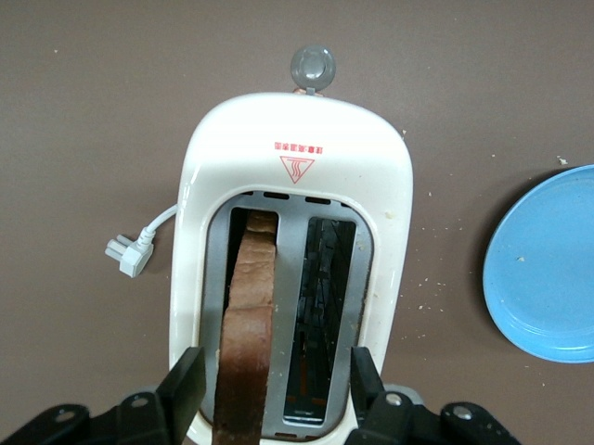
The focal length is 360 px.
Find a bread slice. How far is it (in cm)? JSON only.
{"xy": [246, 325], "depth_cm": 13.8}
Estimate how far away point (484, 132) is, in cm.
33.3
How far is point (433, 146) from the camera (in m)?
0.336
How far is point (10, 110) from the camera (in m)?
0.326
